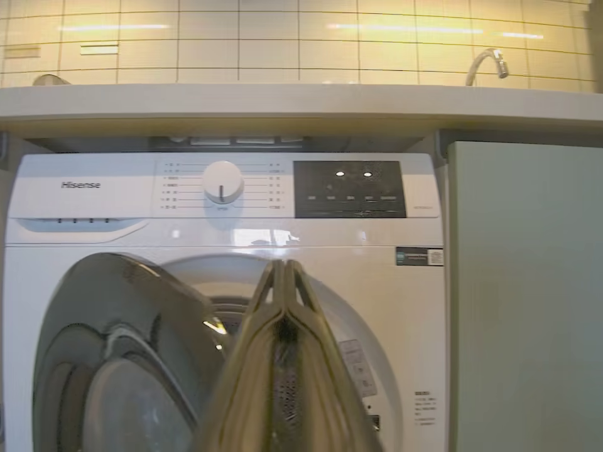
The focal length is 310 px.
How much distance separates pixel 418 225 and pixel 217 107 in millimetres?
293

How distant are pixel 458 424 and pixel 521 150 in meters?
0.371

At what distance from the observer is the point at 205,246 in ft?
1.235

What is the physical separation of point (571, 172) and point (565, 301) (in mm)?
175

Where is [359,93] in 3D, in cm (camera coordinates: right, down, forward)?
(7.4, -16.7, 39.3)

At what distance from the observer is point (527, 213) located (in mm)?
420

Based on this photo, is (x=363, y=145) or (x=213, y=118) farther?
(x=363, y=145)

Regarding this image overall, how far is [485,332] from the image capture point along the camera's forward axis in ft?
1.340

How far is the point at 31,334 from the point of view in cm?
35.7

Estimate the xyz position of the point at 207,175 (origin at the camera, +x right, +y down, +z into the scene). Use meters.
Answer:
(-0.116, -0.062, 0.376)

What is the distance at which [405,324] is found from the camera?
0.395 metres

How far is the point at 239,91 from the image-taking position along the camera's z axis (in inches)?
14.96

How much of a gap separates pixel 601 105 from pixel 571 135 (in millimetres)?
51

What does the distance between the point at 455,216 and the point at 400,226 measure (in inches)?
3.08

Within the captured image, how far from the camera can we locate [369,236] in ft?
1.291

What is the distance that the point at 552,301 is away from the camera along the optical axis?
420 millimetres

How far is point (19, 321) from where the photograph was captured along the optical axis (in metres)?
0.356

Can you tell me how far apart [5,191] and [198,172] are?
0.877ft

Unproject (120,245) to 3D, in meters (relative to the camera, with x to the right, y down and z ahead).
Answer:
(-0.228, 0.025, 0.375)
